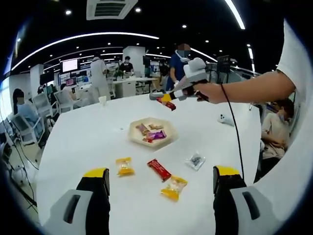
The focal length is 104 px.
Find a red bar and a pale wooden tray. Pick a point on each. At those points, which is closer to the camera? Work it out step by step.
Red bar: pixel (159, 170), depth ≈ 28.5 cm
Pale wooden tray: pixel (134, 139), depth ≈ 40.1 cm
Comparison: 28.5 < 40.1
Answer: red bar
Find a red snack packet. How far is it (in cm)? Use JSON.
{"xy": [166, 103], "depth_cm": 38.7}
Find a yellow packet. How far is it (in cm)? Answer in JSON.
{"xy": [124, 166], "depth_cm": 27.9}
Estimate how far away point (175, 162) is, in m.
0.330
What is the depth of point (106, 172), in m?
0.093
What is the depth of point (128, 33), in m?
2.770
